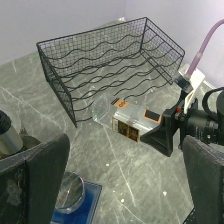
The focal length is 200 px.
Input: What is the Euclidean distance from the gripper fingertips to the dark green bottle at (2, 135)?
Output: 7 inches
